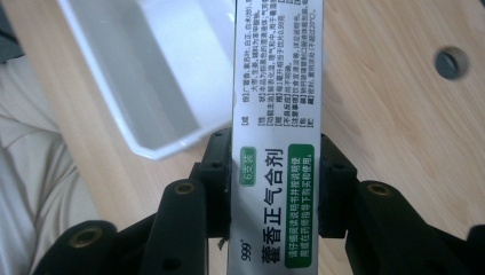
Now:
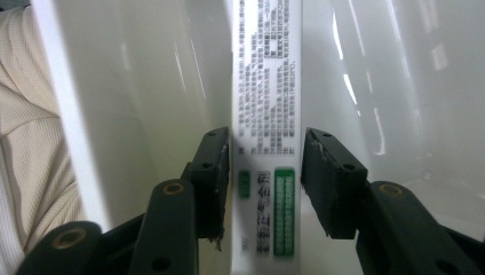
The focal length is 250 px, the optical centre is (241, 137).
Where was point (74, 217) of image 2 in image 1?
[70, 195]
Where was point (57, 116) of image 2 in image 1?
[45, 130]
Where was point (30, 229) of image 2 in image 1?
[37, 209]
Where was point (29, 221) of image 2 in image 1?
[35, 203]
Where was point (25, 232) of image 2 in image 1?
[33, 212]
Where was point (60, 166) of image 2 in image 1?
[53, 161]
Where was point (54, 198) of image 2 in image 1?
[51, 187]
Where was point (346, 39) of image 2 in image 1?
[221, 36]
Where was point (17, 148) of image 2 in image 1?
[18, 154]
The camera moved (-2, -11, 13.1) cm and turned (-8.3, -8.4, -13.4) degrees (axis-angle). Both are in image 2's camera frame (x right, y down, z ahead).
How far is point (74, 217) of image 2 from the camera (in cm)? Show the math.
In image 1: (70, 195)
Lens distortion: small
Corrected for the turn = (70, 195) rotated by (8.3, 8.4, 13.4) degrees = (117, 122)
Shift in y = 122 - 217 = -95 px
Pixels from centre = 122 - 137 = -15 px
Depth = (focal length * move down - pixels from centre * move ahead) / shift = (250 * (-11) - (-15) * 13.1) / (-95) = (-2750 - (-196.5)) / (-95) = -2553.5 / (-95) = 26.9 cm
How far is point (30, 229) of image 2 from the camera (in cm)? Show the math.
In image 1: (37, 209)
Lens distortion: small
Corrected for the turn = (37, 209) rotated by (8.3, 8.4, 13.4) degrees = (89, 127)
Shift in y = 127 - 229 = -102 px
Pixels from centre = 127 - 137 = -10 px
Depth = (focal length * move down - pixels from centre * move ahead) / shift = (250 * (-11) - (-10) * 13.1) / (-102) = (-2750 - (-131)) / (-102) = -2619 / (-102) = 25.7 cm
